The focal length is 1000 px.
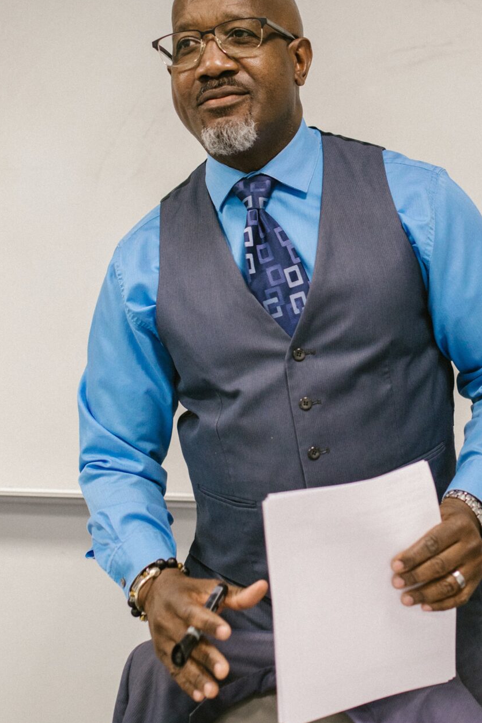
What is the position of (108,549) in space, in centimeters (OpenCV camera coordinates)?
(-18, 26, 145)

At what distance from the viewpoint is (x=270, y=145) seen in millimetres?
1534

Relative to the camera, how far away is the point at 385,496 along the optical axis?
1104 millimetres

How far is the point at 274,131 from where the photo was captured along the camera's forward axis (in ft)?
4.98

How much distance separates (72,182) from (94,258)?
0.56 ft

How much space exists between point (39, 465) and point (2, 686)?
52cm

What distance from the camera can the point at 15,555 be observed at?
231cm

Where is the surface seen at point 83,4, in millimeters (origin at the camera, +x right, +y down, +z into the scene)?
(-338, -768, 2131)

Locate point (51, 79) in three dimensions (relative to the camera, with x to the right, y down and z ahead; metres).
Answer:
(-0.41, -0.61, 2.16)

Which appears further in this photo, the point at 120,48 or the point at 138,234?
the point at 120,48

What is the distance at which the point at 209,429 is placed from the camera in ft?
4.91

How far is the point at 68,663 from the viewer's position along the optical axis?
2.32 metres

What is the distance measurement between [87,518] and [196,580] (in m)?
1.11

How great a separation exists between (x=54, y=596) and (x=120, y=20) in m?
1.27

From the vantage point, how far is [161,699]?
1325 millimetres

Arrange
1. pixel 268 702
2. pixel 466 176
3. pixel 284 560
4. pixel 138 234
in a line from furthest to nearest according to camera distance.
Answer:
pixel 466 176, pixel 138 234, pixel 268 702, pixel 284 560

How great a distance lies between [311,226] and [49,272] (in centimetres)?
87

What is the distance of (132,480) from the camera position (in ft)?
5.04

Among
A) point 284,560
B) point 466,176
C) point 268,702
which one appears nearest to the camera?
point 284,560

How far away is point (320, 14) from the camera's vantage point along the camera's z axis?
203 centimetres

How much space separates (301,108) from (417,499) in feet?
2.61

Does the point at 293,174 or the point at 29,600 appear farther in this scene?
the point at 29,600

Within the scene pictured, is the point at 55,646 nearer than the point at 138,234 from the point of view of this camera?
No
